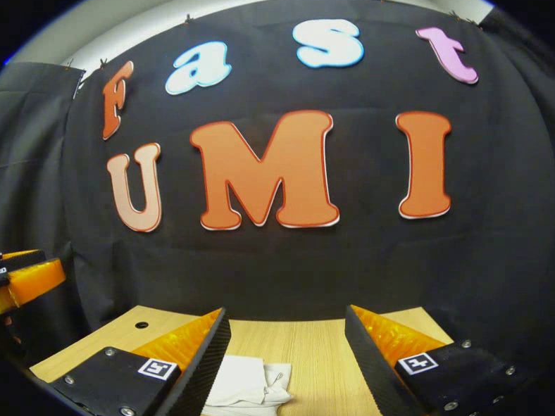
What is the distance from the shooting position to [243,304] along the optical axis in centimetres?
63.0

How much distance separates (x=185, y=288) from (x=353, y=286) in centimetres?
52.5

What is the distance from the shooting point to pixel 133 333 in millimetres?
533

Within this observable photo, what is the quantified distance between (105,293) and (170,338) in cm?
96.1

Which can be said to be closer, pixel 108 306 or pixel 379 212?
pixel 379 212

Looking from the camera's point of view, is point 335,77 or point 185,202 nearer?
point 335,77

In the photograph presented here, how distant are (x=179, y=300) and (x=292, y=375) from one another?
484 mm

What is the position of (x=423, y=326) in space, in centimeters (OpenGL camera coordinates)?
(44.1, -40.2, -48.2)

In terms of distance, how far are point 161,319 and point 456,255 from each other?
1030 mm

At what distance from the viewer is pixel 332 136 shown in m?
0.49

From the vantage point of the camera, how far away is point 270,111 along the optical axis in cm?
49.8

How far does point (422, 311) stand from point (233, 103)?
92.0 centimetres

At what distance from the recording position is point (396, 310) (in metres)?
0.58

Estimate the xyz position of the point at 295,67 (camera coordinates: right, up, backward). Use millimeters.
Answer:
(43, 406, -465)

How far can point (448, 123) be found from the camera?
1.410 ft

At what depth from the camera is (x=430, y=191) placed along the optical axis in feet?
1.56

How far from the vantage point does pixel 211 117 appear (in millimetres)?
520

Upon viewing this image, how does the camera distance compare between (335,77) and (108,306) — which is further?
(108,306)

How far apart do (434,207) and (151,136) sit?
31.85 inches

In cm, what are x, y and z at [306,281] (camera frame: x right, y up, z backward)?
(8.0, -23.0, -58.2)

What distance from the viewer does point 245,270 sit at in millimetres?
595
